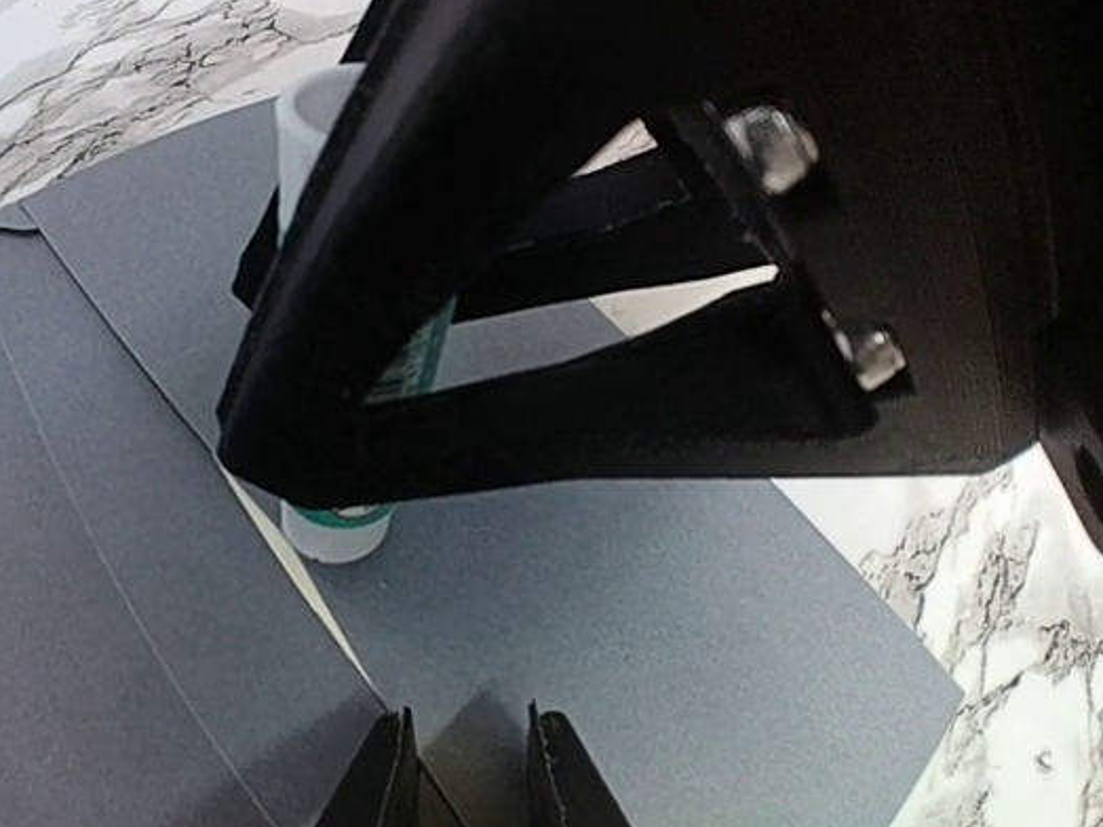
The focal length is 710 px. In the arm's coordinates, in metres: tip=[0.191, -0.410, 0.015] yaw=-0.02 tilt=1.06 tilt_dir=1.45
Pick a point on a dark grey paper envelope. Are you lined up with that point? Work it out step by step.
Dark grey paper envelope: at (66, 629)
Spot straight below the gripper: (467, 748)
Offset right in the picture ≈ -0.064 m
Offset up in the picture ≈ 0.013 m
Picture right, in the arm's axes = (cos(yaw), sin(yaw)) = (cos(-0.02), sin(-0.02)) = (1.000, -0.020)
Picture up, in the arm's axes = (-sin(yaw), cos(yaw)) = (0.020, 1.000)
Move = offset right · picture right + offset up · picture up = -0.064 · (1.000, -0.020) + 0.013 · (0.020, 1.000) = (-0.064, 0.014) m
Target = tip + move = (0.191, -0.410) + (-0.064, 0.014) = (0.127, -0.396) m
Length of the move = √((-0.064)² + 0.014²) = 0.066 m
Lined up (within 0.02 m)? 0.066 ≥ 0.02, so no
